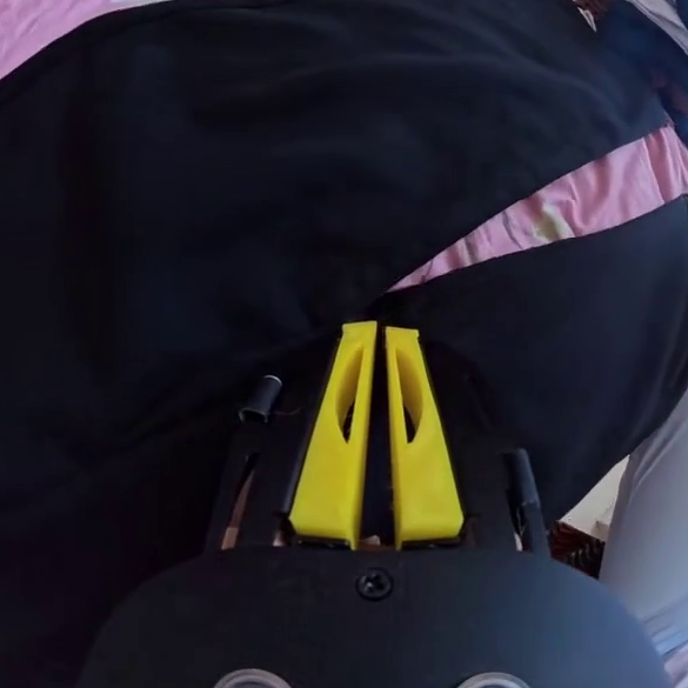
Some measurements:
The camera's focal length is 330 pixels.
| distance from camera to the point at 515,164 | 192 millimetres. |
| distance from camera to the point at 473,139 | 185 millimetres. |
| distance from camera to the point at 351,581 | 48 millimetres. |
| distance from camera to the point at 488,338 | 177 millimetres. |
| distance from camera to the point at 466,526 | 61 millimetres. |
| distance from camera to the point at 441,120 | 181 millimetres. |
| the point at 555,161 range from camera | 200 millimetres. |
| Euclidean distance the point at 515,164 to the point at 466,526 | 232 millimetres. |
